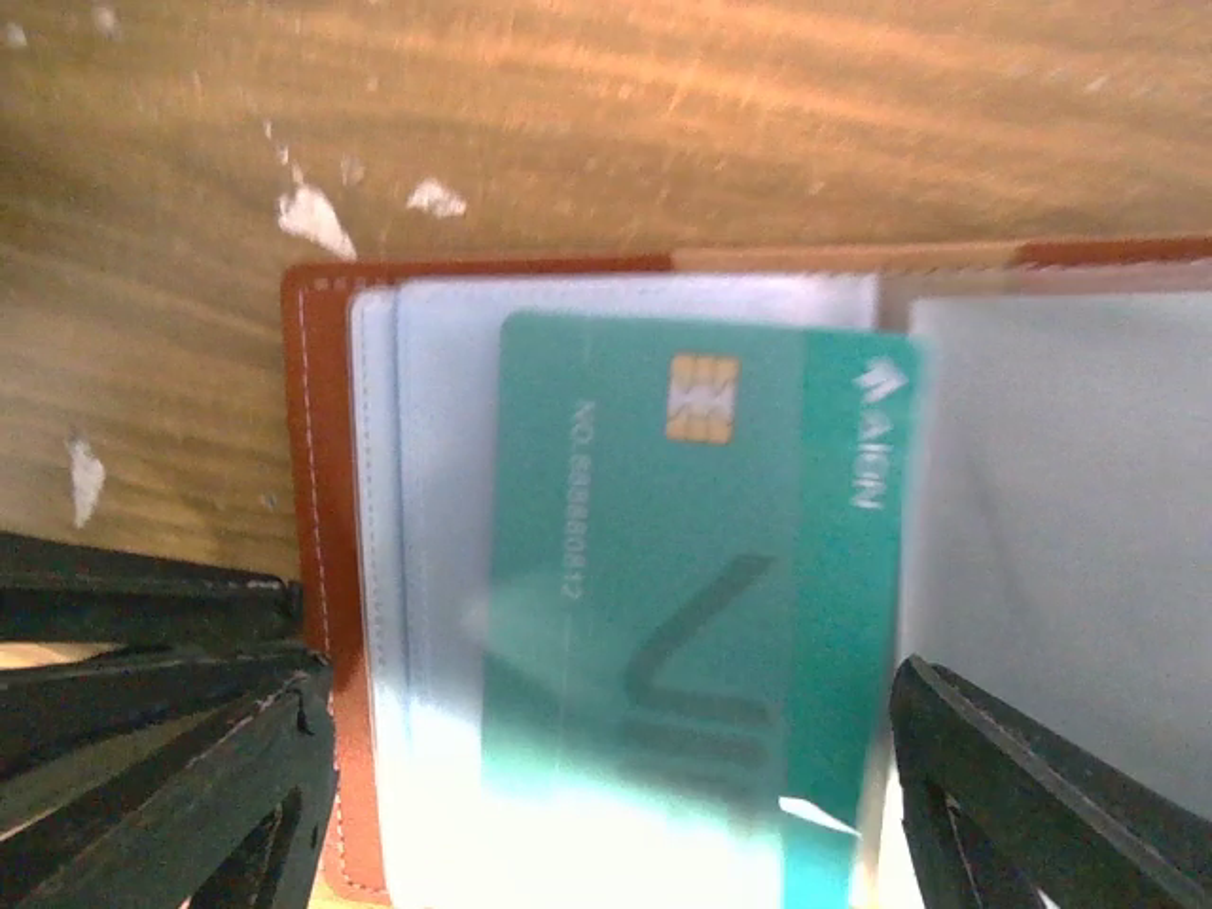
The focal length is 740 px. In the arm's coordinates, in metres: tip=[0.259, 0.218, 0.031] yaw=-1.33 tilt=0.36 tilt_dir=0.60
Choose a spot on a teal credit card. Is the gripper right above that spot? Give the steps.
Teal credit card: pixel (682, 588)
Spot straight below the gripper: (620, 685)
Offset right in the picture ≈ 0.009 m
Offset up in the picture ≈ 0.014 m
Picture right, in the arm's axes = (cos(yaw), sin(yaw)) = (cos(-1.33), sin(-1.33)) = (0.238, -0.971)
Picture up, in the arm's axes = (-sin(yaw), cos(yaw)) = (0.971, 0.238)
Move = offset right × picture right + offset up × picture up = 0.009 × (0.238, -0.971) + 0.014 × (0.971, 0.238) = (0.016, -0.005) m
New position = tip + move = (0.259, 0.218) + (0.016, -0.005) = (0.275, 0.213) m
Length of the move = √(0.016² + (-0.005)²) = 0.017 m
Lined up (within 0.02 m)? 0.017 < 0.02, so yes
